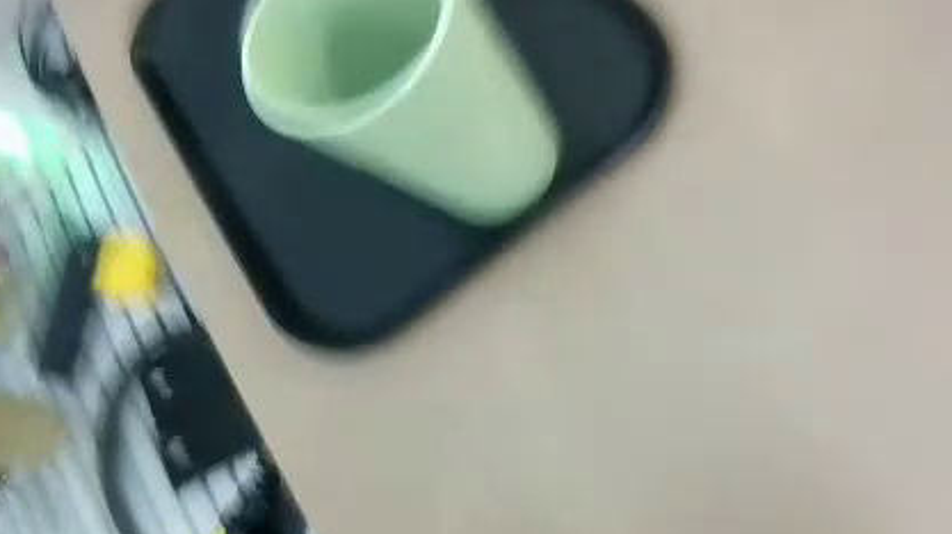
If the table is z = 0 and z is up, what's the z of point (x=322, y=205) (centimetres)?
0.0
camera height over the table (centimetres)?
38.2
